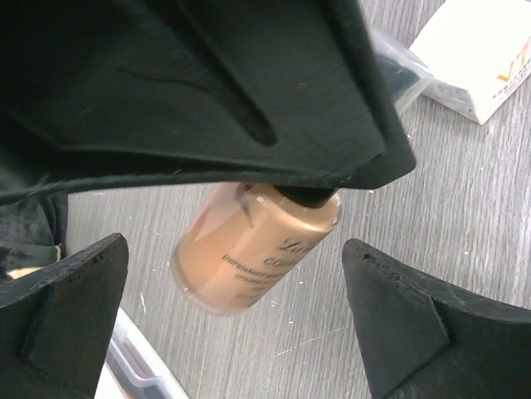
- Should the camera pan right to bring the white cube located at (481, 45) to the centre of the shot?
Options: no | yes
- yes
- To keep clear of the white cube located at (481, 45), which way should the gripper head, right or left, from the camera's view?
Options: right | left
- left
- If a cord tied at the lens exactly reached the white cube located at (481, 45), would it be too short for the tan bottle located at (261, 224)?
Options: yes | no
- no
